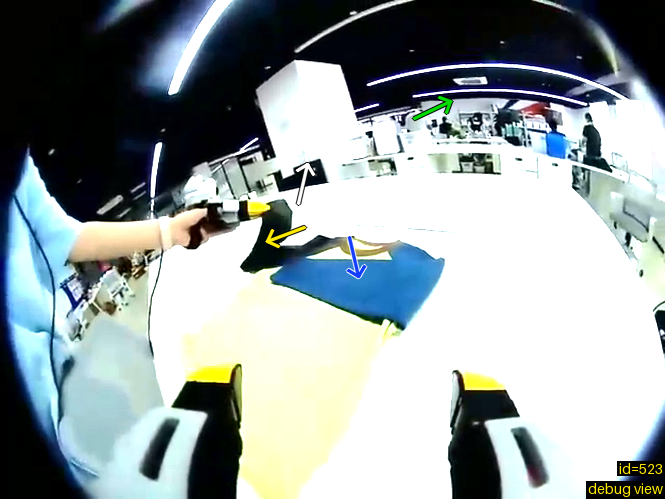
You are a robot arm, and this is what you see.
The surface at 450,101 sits 427 centimetres from the camera.
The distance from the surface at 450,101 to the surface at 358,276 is 674 centimetres.
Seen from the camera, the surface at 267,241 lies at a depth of 46 centimetres.
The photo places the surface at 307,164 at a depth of 261 centimetres.
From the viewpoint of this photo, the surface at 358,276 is 36 centimetres away.
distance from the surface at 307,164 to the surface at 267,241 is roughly 252 centimetres
